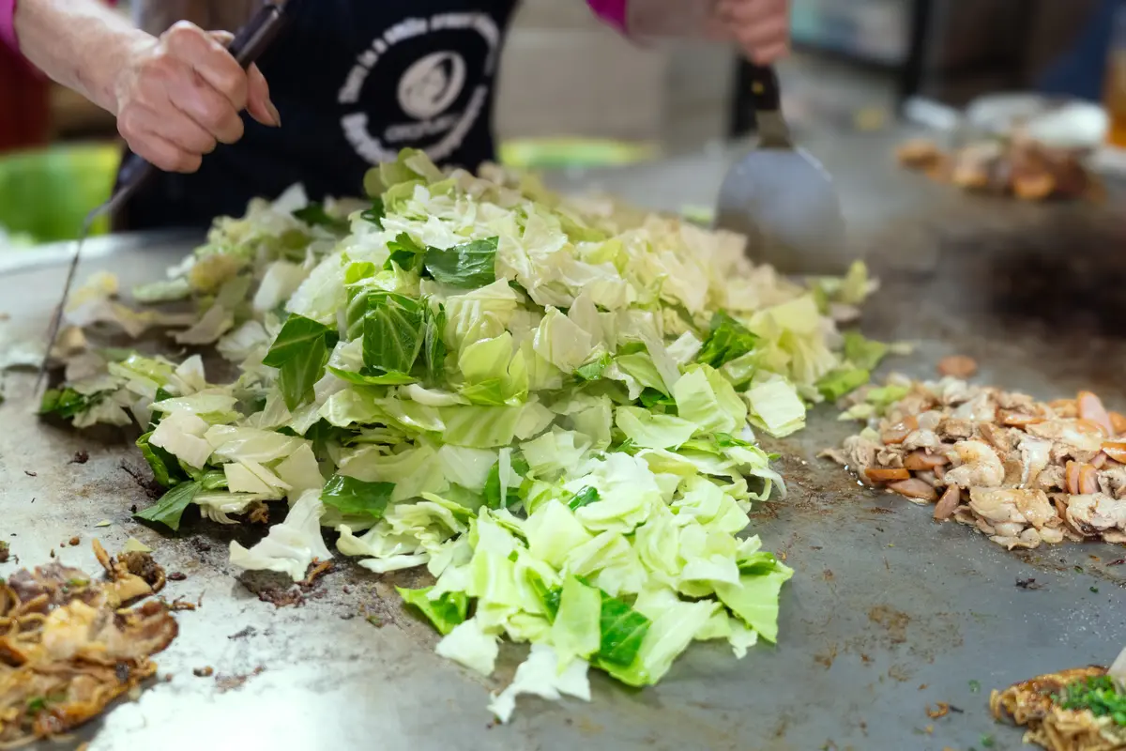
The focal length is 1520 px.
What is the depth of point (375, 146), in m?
1.092
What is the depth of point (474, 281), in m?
0.841
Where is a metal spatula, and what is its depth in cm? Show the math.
Position in the image: (782, 196)
Opposite edges: (753, 68), (806, 272)
Size in the image = √((806 - 753)² + (272 - 68)²) = 211 px
Physical size ≈ 15.0 cm
Depth = focal length · physical size / size in the image = 1520 · 15.0 / 211 = 108.1 cm
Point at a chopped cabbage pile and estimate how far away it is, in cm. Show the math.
Position in the image: (488, 410)
Opposite edges: (71, 320), (775, 472)
Size in the image = √((775 - 71)² + (472 - 320)²) = 720 px
Physical size ≈ 39.0 cm
Depth = focal length · physical size / size in the image = 1520 · 39.0 / 720 = 82.3 cm
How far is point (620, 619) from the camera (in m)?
0.725
